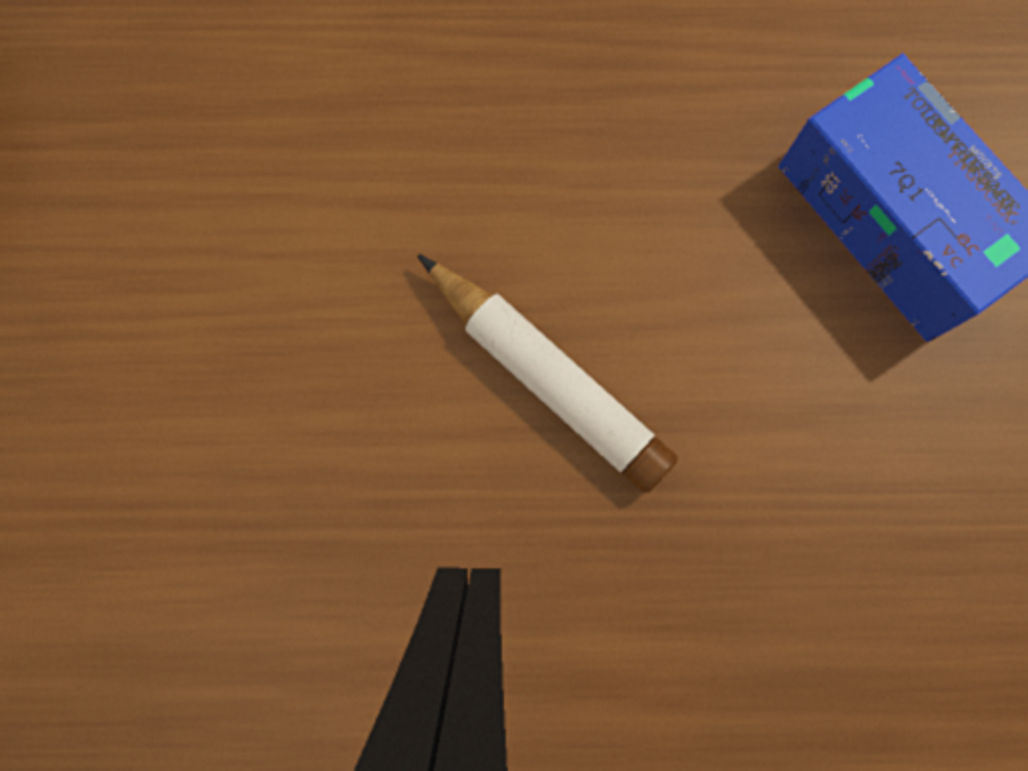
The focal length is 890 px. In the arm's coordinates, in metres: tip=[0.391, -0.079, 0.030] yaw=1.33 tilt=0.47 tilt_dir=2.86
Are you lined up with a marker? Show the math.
Marker: pixel (557, 380)
Where the gripper would land: (492, 591)
Offset right in the picture ~ 0.018 m
Offset up in the picture ~ 0.061 m
Picture right, in the arm's axes = (cos(yaw), sin(yaw)) = (cos(1.33), sin(1.33)) = (0.238, 0.971)
Picture up, in the arm's axes = (-sin(yaw), cos(yaw)) = (-0.971, 0.238)
Move = offset right * picture right + offset up * picture up = 0.018 * (0.238, 0.971) + 0.061 * (-0.971, 0.238) = (-0.055, 0.032) m
New position = tip + move = (0.391, -0.079) + (-0.055, 0.032) = (0.336, -0.047) m
Length of the move = sqrt((-0.055)**2 + 0.032**2) = 0.064 m
Lined up (within 0.02 m)? 0.064 >= 0.02, so no
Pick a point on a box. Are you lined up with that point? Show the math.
Box: pixel (914, 197)
Where the gripper would land: (492, 591)
Offset right in the picture ~ 0.120 m
Offset up in the picture ~ 0.113 m
Picture right, in the arm's axes = (cos(yaw), sin(yaw)) = (cos(1.33), sin(1.33)) = (0.238, 0.971)
Picture up, in the arm's axes = (-sin(yaw), cos(yaw)) = (-0.971, 0.238)
Move = offset right * picture right + offset up * picture up = 0.120 * (0.238, 0.971) + 0.113 * (-0.971, 0.238) = (-0.081, 0.143) m
New position = tip + move = (0.391, -0.079) + (-0.081, 0.143) = (0.310, 0.064) m
Length of the move = sqrt((-0.081)**2 + 0.143**2) = 0.164 m
Lined up (within 0.02 m)? 0.164 >= 0.02, so no
